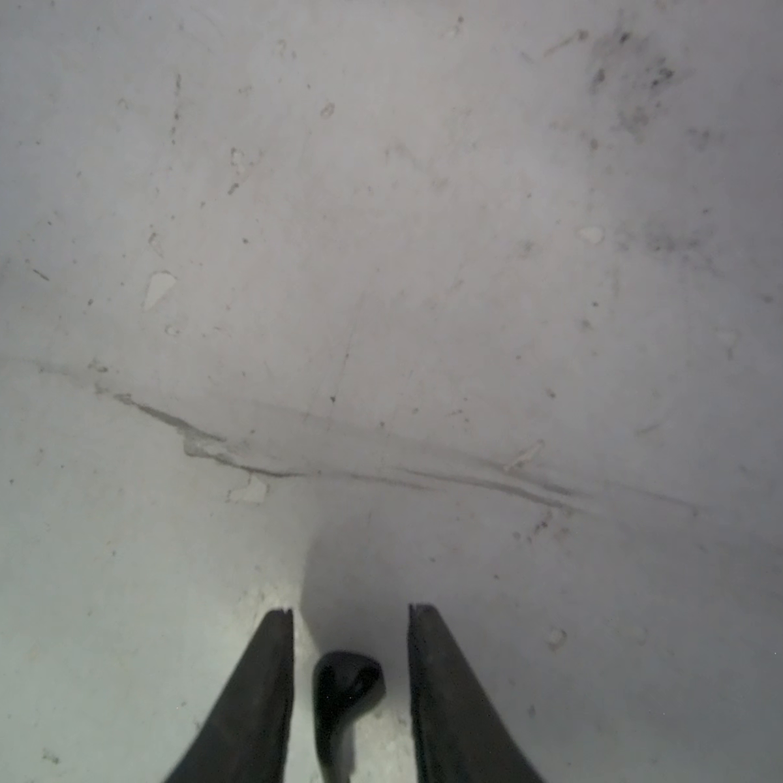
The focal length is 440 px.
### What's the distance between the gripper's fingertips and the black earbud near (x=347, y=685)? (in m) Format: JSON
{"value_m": 0.02}

